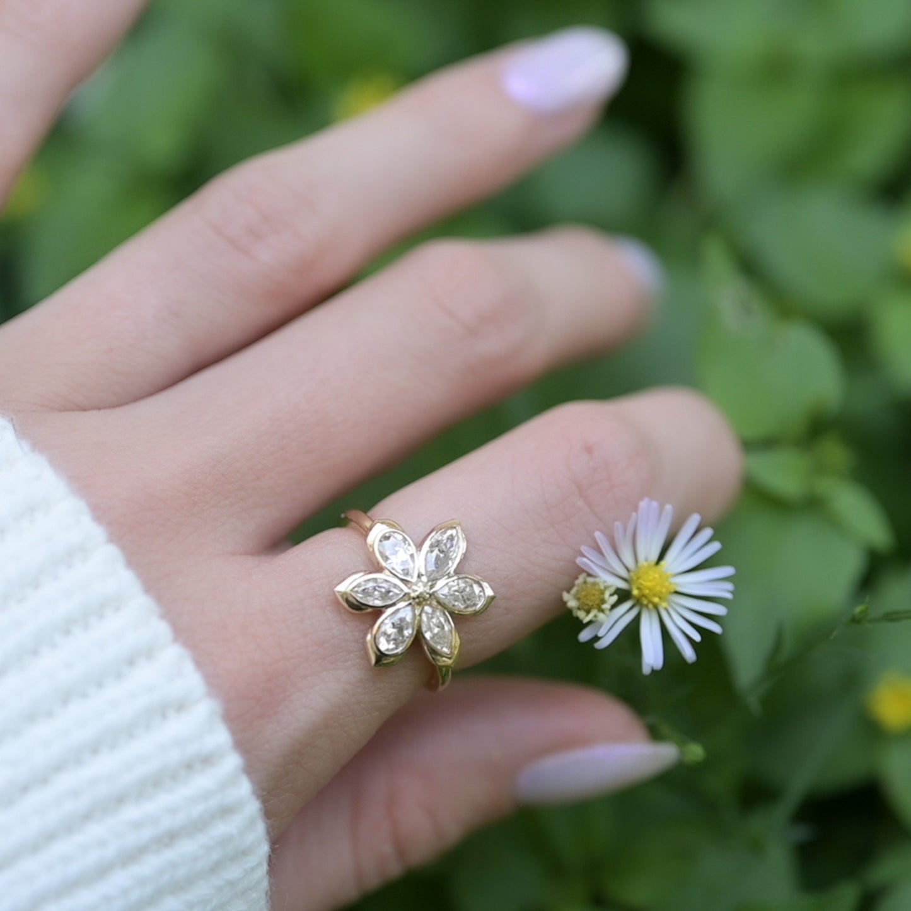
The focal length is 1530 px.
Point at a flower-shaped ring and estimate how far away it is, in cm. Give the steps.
Position in the image: (413, 592)
Endpoints: (386, 521), (448, 681)
Size in pixels = √((448 - 386)² + (681 - 521)²) = 172 px
Physical size ≈ 2.0 cm
Depth = focal length · physical size / size in pixels = 1530 · 2.0 / 172 = 17.8 cm
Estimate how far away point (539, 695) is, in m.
0.199
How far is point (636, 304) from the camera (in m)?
0.235
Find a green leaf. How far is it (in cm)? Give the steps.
Position in the image: (766, 364)
Endpoints: (710, 264), (812, 425)
Size in pixels = √((812 - 710)² + (425 - 264)²) = 191 px
Physical size ≈ 2.7 cm
Depth = focal length · physical size / size in pixels = 1530 · 2.7 / 191 = 21.6 cm
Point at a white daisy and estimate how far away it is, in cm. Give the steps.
Position in the image: (658, 583)
Endpoints: (647, 499), (663, 663)
Size in pixels = √((663 - 647)² + (663 - 499)²) = 165 px
Physical size ≈ 1.9 cm
Depth = focal length · physical size / size in pixels = 1530 · 1.9 / 165 = 17.6 cm
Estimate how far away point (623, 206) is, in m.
0.275
